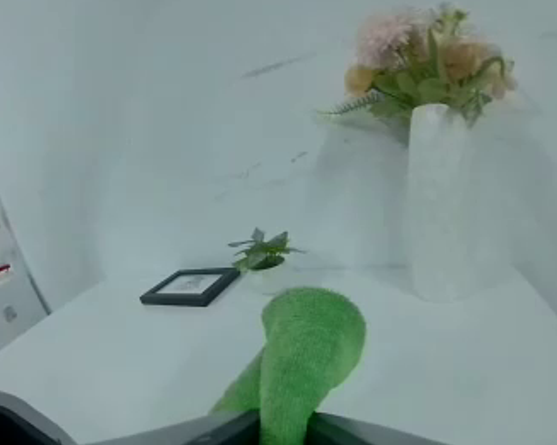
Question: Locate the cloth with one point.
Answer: (x=298, y=362)

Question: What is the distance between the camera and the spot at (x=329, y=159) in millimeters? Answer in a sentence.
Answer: Looking through the camera, the spot at (x=329, y=159) is about 363 millimeters away.

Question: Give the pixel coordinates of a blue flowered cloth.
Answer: The camera can't see the blue flowered cloth from here.

